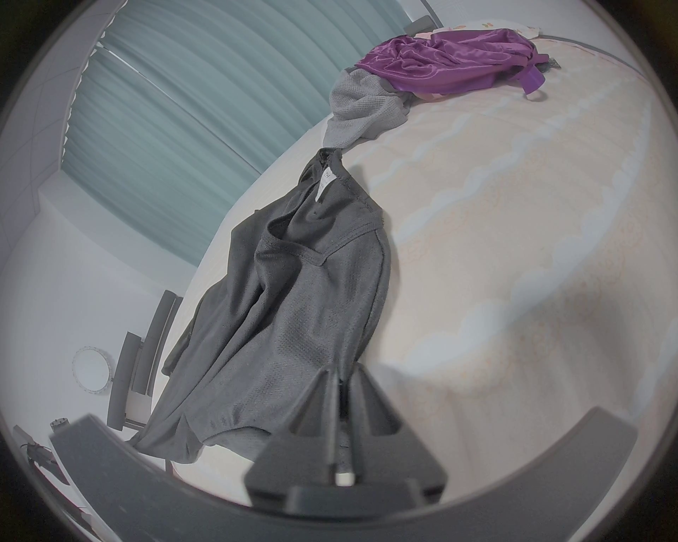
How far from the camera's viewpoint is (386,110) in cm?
19.3

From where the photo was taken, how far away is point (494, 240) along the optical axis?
0.253 ft

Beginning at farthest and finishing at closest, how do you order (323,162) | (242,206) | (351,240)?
(242,206), (323,162), (351,240)

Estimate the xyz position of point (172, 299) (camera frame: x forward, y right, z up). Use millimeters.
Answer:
(1716, -2001, -338)

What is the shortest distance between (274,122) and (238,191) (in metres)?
0.699

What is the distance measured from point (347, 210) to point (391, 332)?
0.356ft

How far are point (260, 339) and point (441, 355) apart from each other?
0.451 ft

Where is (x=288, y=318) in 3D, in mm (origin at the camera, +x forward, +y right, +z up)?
(126, -36, -34)

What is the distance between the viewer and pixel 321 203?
0.540 ft

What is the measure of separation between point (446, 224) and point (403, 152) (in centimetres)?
11.8

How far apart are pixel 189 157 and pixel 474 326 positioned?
1988 millimetres

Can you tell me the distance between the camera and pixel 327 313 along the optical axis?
11.4 cm

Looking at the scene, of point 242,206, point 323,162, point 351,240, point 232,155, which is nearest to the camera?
point 351,240

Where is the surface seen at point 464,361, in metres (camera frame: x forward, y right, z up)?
(0.064, 0.054, -0.038)

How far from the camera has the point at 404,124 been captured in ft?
0.661

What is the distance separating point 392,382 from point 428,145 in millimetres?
201

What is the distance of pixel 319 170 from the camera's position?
193 millimetres

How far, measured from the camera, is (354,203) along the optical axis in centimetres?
15.6

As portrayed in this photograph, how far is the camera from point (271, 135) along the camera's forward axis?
3.835 ft

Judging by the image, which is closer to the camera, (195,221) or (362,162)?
(362,162)

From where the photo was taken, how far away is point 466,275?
0.080 meters

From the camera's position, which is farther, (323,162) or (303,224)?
(323,162)

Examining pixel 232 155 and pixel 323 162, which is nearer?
pixel 323 162
